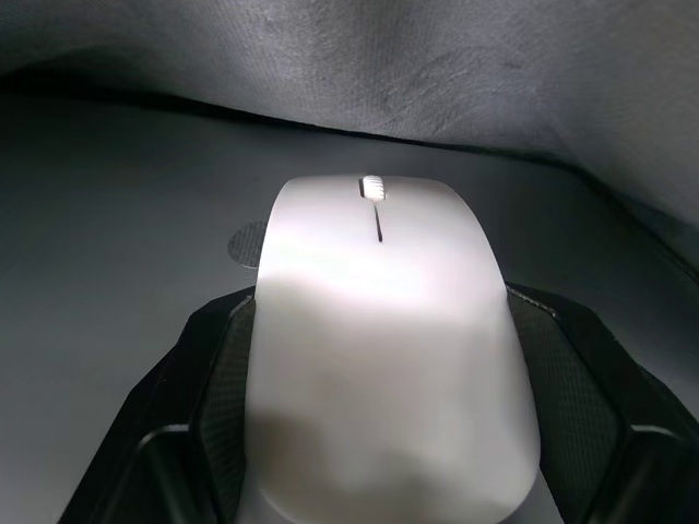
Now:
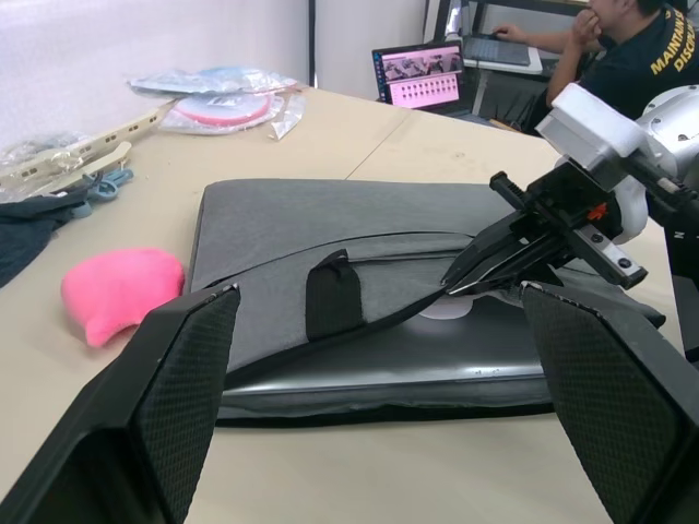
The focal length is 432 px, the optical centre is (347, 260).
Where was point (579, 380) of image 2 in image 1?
on the gripper
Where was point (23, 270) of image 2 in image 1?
out of view
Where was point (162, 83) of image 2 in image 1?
out of view
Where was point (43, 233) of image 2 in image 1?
out of view
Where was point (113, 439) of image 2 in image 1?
on the gripper
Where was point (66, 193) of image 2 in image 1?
out of view
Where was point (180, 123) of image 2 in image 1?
out of view
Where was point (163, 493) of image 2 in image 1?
on the gripper
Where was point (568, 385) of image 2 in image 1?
on the gripper
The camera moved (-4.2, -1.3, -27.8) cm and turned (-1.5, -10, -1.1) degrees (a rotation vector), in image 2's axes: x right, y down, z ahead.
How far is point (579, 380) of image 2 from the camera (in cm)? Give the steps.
In image 1: it moves with the camera, so can't triangulate
Depth ~ 7.9 cm
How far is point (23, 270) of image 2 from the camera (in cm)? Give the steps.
In image 1: out of view, so can't triangulate
Depth ~ 44.0 cm
